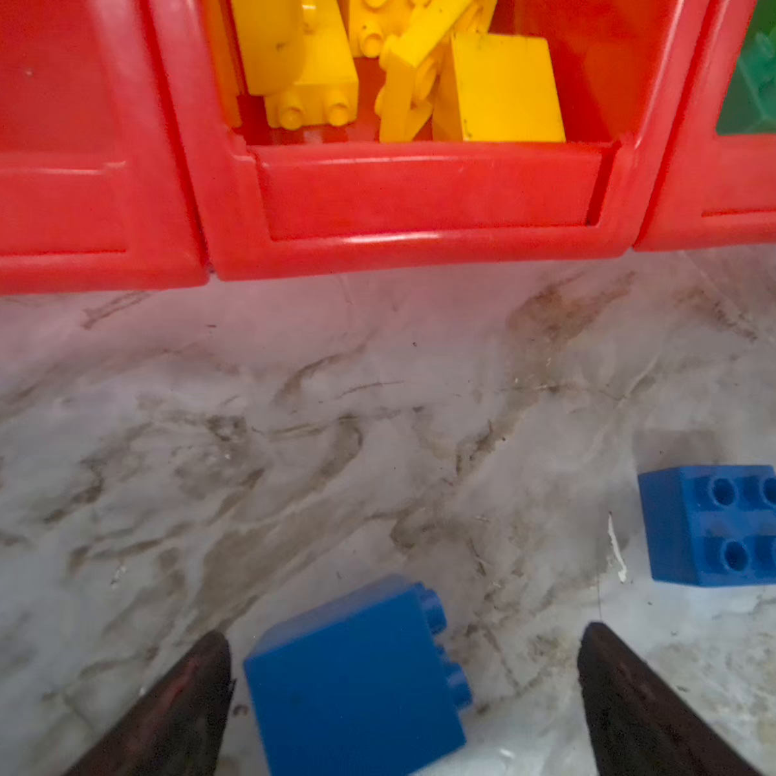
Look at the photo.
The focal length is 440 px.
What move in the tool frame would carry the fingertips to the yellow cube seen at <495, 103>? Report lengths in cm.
2.9 cm right / 10.6 cm up / 9.1 cm forward
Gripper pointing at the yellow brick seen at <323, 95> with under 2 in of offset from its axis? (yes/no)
no
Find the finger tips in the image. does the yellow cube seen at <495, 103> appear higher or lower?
higher
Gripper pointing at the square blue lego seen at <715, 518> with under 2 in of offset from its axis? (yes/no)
no
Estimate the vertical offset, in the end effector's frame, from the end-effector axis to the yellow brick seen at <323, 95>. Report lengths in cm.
11.1 cm up
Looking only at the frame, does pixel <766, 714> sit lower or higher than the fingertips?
lower
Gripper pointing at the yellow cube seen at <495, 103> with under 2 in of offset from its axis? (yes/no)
no
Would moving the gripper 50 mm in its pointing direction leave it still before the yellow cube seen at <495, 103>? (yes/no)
yes
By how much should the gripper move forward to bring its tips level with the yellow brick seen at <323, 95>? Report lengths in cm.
11.4 cm
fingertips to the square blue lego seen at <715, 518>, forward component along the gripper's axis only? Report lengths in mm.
35 mm
